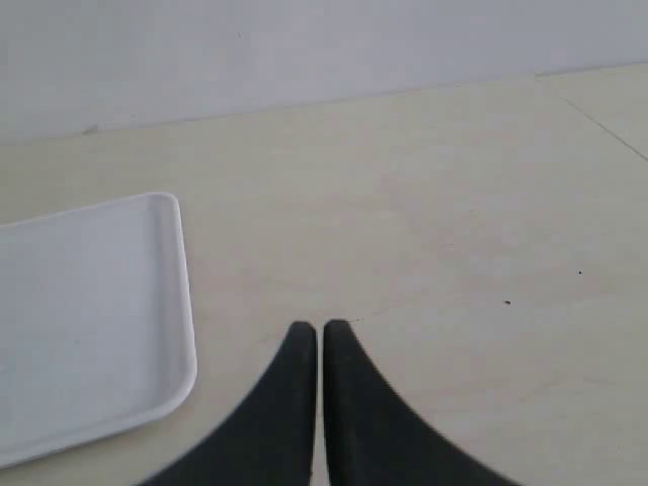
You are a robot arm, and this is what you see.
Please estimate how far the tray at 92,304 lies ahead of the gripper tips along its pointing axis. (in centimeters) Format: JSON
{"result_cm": 23.3}

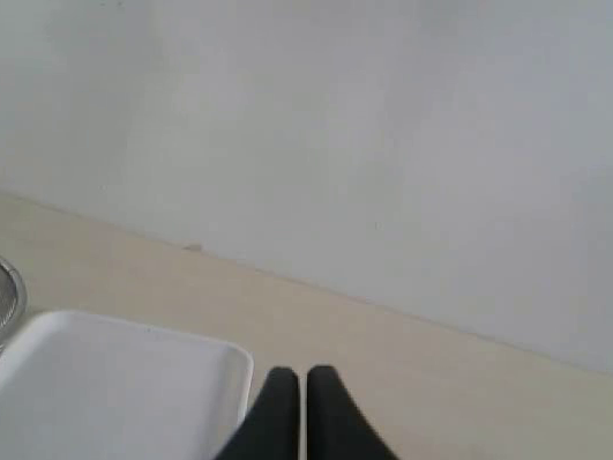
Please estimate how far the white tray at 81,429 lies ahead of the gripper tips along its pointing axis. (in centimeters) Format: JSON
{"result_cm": 23.3}

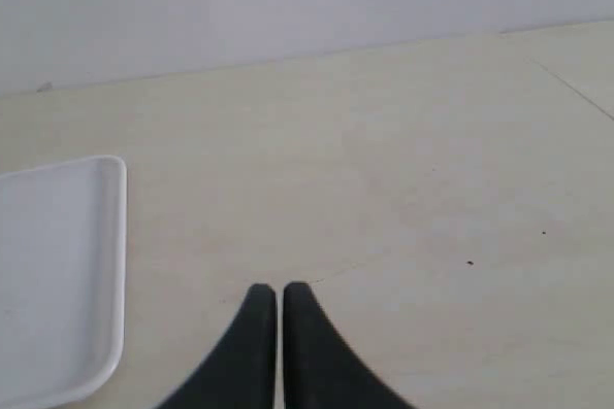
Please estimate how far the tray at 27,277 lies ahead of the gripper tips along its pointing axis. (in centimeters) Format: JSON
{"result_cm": 22.1}

